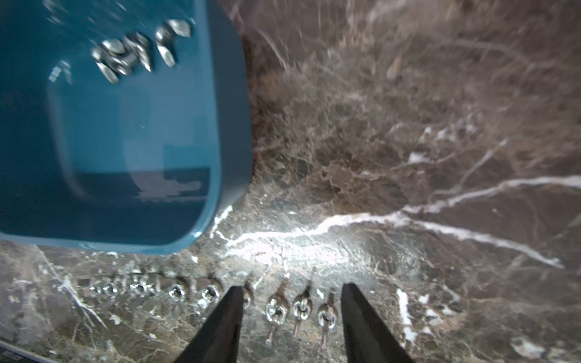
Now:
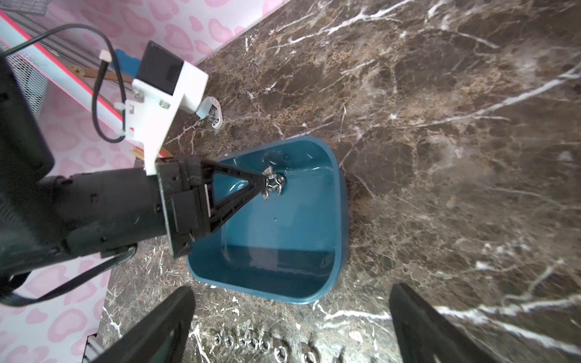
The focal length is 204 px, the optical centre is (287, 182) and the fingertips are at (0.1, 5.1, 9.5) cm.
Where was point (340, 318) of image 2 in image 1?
[245, 243]
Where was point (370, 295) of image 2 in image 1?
[280, 212]
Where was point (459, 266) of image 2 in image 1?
[389, 162]
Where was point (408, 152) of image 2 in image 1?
out of view
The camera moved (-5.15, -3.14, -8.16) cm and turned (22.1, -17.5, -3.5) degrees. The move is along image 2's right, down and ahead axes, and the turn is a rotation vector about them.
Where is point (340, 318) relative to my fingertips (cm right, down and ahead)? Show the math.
In image 1: (245, 243)
Lens distortion: small
Without the rotation = (245, 243) rotated by (-22.1, 17.5, 3.5) degrees = (299, 342)
Shift in x = 299 - 340 = -41 px
Pixels from centre = 299 - 287 = 12 px
Depth = (focal length * move right - pixels from centre * move ahead) / shift = (204 * (-5.15) - 12 * (-8.16)) / (-41) = (-1050.6 - (-97.92)) / (-41) = -952.68 / (-41) = 23.2 cm
Right of the camera ≈ 6.0 cm
Down from the camera ≈ 14.6 cm
Offset = (right, down, depth) - fingertips = (6.0, 14.6, 23.2) - (0.1, 5.1, 9.5) = (5.9, 9.5, 13.7) cm
Between the fingers? no
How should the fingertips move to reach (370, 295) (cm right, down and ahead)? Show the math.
In image 1: (280, 212)
Lens distortion: small
Without the rotation = (280, 212) rotated by (-22.1, 17.5, 3.5) degrees = (343, 307)
Shift in x = 343 - 370 = -27 px
Pixels from centre = 343 - 287 = 56 px
Depth = (focal length * move right - pixels from centre * move ahead) / shift = (204 * (-5.15) - 56 * (-8.16)) / (-27) = (-1050.6 - (-456.96)) / (-27) = -593.64 / (-27) = 22.0 cm
Right of the camera ≈ 8.9 cm
Down from the camera ≈ 11.5 cm
Offset = (right, down, depth) - fingertips = (8.9, 11.5, 22.0) - (0.1, 5.1, 9.5) = (8.8, 6.4, 12.5) cm
Between the fingers? no
